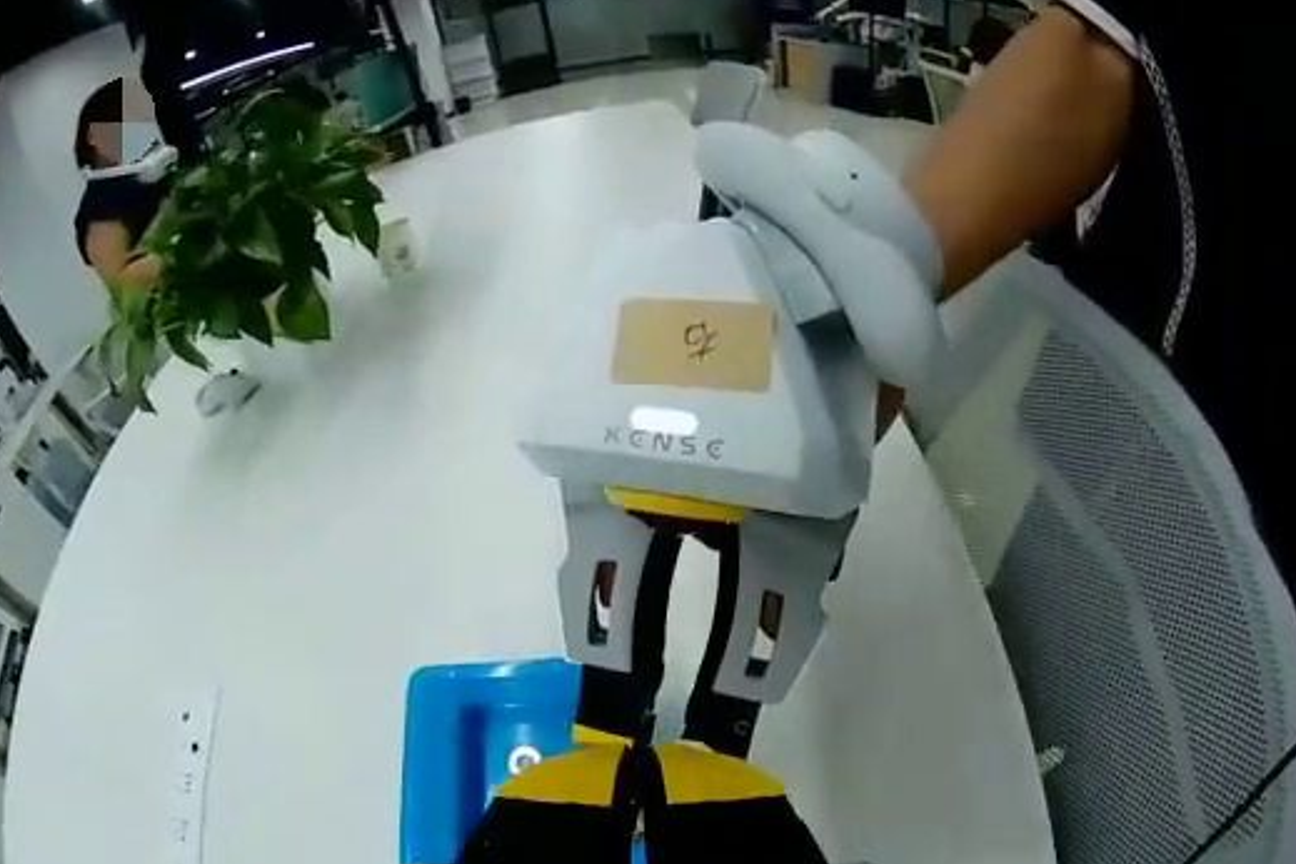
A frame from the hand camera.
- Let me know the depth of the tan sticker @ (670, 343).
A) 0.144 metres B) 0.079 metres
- B
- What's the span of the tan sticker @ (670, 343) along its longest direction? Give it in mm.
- 25 millimetres
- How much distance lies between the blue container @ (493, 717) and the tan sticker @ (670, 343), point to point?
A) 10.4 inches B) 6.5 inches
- A
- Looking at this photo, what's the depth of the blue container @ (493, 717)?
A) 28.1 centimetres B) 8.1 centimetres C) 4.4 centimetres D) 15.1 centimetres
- A
